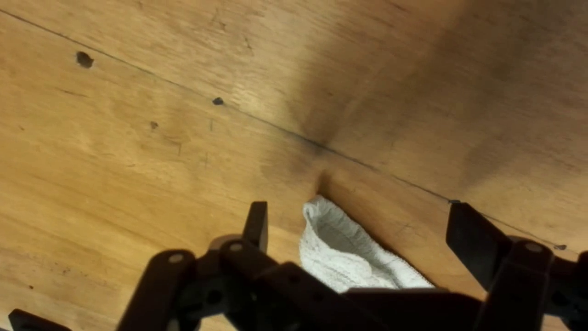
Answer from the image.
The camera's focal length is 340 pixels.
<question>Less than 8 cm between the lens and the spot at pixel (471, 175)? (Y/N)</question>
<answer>N</answer>
